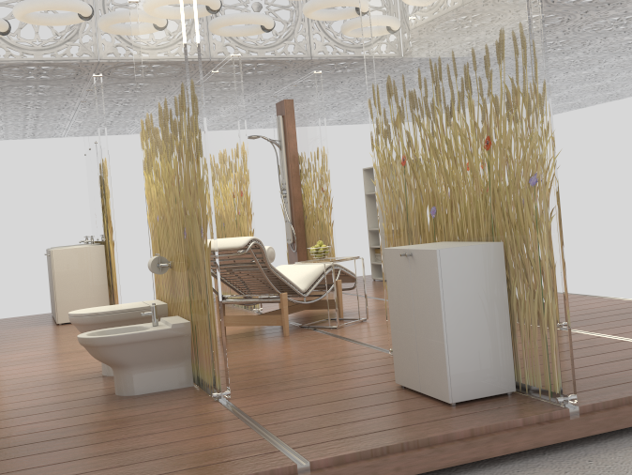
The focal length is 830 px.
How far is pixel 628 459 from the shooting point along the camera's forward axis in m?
3.36

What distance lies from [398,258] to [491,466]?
116 cm

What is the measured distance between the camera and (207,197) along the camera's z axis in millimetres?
4474

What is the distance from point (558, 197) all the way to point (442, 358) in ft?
2.98

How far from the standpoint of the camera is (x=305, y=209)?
34.3 ft

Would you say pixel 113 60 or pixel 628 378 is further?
pixel 113 60

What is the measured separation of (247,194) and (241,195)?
3.6 inches

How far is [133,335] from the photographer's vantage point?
15.5 feet

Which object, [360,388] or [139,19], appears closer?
[360,388]

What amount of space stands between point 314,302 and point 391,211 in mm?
2530

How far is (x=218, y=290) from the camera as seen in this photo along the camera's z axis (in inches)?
174

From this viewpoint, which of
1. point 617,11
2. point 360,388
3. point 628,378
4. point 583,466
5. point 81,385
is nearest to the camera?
point 583,466

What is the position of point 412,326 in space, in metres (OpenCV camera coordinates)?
(0.48, 0.44, 4.12)

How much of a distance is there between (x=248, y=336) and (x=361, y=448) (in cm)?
352

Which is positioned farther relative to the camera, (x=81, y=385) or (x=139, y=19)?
(x=139, y=19)

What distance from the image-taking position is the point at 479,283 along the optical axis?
3.88m

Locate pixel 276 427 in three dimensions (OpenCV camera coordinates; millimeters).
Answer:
(-177, 850, 3764)

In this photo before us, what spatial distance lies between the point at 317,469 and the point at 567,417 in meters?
1.16

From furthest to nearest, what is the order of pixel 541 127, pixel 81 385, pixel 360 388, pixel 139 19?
pixel 139 19
pixel 81 385
pixel 360 388
pixel 541 127

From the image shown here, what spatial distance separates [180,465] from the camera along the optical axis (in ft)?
10.9

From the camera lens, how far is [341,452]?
328 centimetres

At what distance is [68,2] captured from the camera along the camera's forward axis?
7.66 m

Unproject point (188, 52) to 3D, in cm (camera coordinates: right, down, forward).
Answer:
(-70, -102, 460)
